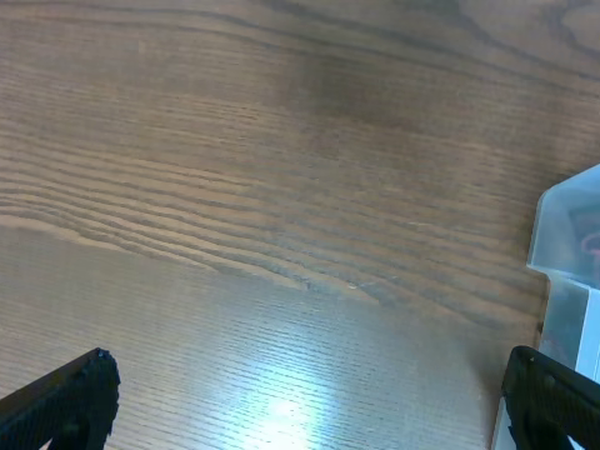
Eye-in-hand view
How far off is pixel x=549, y=291 from whoever took this picture?
314 mm.

How far off is pixel x=130, y=226 from whoever took this picture?
352 mm.

How far off is pixel x=288, y=364 from whoever took this picture?
332 mm.

How far off is pixel x=196, y=223 from whoever took this picture?
346 mm.

How far off is pixel x=31, y=158 from whoever took this picture?
365 mm.

How far off is pixel x=214, y=213 from whoever took this picture?
344 mm.

